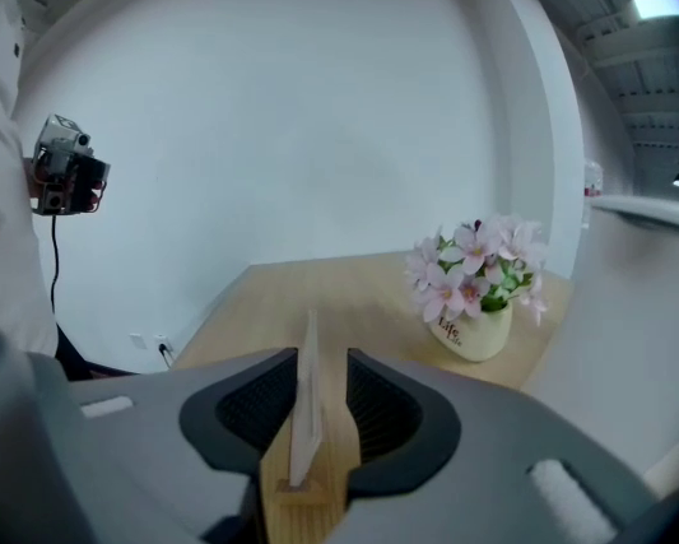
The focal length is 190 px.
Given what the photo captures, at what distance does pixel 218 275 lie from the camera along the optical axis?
66.2 centimetres

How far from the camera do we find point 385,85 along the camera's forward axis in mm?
522

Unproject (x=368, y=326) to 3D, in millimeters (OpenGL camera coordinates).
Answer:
(52, -97, -337)

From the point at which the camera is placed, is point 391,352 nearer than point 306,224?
Yes

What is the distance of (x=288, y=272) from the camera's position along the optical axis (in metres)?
0.602

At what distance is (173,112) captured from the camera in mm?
417

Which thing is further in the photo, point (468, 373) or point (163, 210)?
point (163, 210)

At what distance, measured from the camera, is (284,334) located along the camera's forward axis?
328 mm

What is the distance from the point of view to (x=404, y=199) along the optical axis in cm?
68.4

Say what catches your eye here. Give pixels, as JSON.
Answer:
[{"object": "small wooden holder", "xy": [308, 488]}, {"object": "white card", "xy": [306, 398]}]

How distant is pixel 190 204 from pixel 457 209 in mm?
1066

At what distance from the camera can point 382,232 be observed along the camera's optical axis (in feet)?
2.341

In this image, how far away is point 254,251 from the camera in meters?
0.655

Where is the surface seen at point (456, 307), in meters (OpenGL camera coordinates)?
(0.117, -0.037, -0.180)

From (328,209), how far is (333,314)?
40.8 cm

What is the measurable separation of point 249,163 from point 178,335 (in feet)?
2.751

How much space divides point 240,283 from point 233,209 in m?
0.270

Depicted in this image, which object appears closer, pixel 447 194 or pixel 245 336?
pixel 245 336
